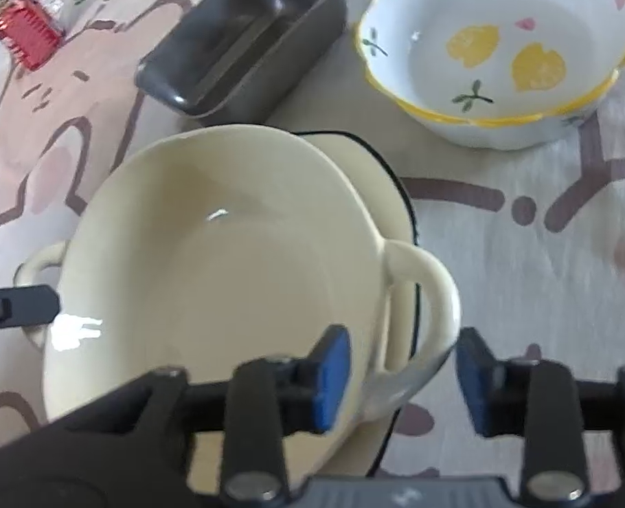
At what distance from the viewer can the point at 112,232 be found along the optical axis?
0.220 metres

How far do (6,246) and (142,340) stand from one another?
0.859ft

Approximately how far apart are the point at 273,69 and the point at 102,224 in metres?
0.133

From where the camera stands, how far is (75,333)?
0.702ft

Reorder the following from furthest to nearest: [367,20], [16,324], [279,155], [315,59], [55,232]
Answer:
[55,232] → [315,59] → [367,20] → [16,324] → [279,155]

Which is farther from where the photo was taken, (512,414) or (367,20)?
(367,20)

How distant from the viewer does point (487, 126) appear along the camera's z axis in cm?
20.4

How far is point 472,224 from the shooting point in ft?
0.754

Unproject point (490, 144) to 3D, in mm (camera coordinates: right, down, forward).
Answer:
(83, -51, 226)

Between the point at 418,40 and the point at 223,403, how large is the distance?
0.251m

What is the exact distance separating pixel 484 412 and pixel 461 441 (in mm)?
117

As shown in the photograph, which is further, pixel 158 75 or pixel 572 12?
pixel 158 75

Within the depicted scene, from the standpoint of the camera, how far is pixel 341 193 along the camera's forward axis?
6.70 inches

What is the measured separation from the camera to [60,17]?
55.3 cm

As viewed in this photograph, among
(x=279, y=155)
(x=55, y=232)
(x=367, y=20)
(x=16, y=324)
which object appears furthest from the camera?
(x=55, y=232)

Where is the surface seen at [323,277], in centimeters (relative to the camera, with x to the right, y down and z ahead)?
(0.4, 0.8, 18.5)

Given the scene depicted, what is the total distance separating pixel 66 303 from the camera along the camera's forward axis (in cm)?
21.6

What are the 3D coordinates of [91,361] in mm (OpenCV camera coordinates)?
(-101, 49, 212)

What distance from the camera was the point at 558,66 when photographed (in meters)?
0.233

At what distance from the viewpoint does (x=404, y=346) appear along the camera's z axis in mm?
150

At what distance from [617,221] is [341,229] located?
0.420 ft

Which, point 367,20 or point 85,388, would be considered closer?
point 85,388

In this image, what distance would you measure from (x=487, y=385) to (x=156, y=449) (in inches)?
2.41
